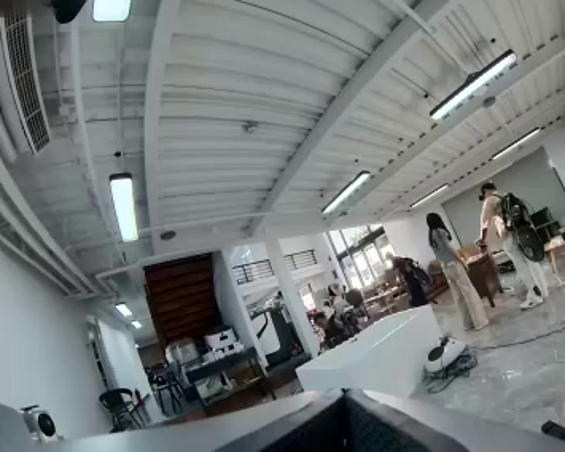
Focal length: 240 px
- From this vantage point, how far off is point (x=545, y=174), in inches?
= 121.4
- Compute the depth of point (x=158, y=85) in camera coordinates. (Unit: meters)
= 1.688
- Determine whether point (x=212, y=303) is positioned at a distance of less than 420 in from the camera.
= Yes
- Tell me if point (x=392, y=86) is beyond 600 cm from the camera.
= No
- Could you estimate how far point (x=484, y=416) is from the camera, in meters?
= 0.793
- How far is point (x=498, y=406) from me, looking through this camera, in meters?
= 0.786
